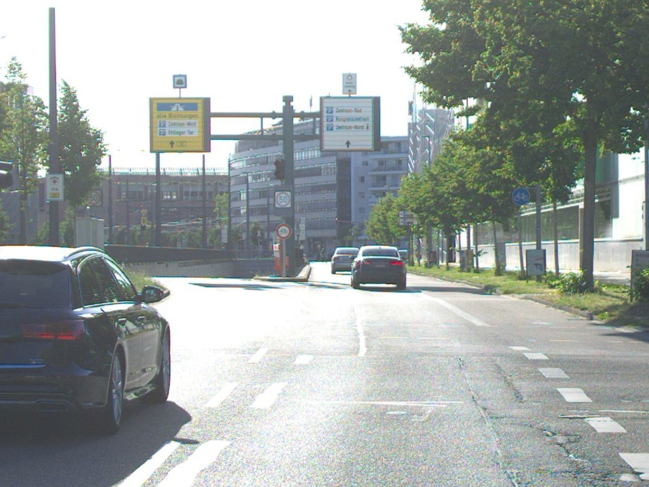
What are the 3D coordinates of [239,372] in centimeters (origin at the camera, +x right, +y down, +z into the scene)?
(-96, 144, 2126)

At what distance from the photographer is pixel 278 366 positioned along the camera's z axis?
22.2m

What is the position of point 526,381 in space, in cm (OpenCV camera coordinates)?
(217, 148, 2031)

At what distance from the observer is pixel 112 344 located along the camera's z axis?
13196 millimetres

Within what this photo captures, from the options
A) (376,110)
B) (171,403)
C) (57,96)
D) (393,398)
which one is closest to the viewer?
(171,403)

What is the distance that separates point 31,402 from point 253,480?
1.95m

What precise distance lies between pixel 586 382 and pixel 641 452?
6.39 metres

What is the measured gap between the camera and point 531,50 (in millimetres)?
38594

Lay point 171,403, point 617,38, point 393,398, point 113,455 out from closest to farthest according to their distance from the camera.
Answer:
1. point 113,455
2. point 171,403
3. point 393,398
4. point 617,38

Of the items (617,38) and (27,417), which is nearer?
(27,417)

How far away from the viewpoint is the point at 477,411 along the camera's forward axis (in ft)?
55.2

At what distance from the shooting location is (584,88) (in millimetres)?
44065

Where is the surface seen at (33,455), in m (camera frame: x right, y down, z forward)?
(-2.02, 1.46, 13.24)

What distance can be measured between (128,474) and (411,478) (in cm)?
180

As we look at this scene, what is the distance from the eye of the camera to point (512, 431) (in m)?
15.1

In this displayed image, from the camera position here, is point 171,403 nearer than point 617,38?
Yes

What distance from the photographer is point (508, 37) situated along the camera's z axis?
126 feet

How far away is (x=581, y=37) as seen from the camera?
38.5 metres

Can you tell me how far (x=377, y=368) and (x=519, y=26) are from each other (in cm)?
1802

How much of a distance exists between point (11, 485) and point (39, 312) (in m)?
1.81

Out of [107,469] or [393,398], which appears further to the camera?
[393,398]

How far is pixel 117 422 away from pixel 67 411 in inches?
39.5

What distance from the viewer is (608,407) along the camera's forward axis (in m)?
17.2
